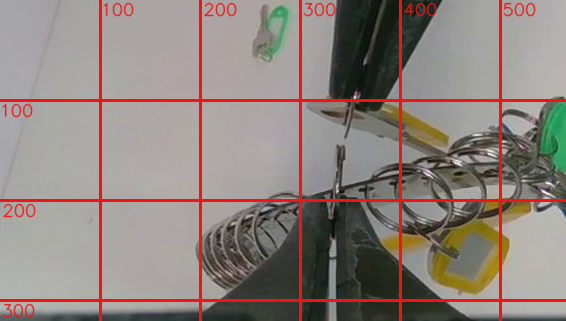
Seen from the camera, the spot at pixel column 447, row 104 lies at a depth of 41.7 cm.
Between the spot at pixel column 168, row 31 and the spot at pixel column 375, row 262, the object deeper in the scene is the spot at pixel column 168, row 31.
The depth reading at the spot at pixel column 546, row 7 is 38.9 cm.
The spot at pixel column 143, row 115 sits 61.7 cm from the camera.
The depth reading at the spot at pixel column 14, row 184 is 72.4 cm.
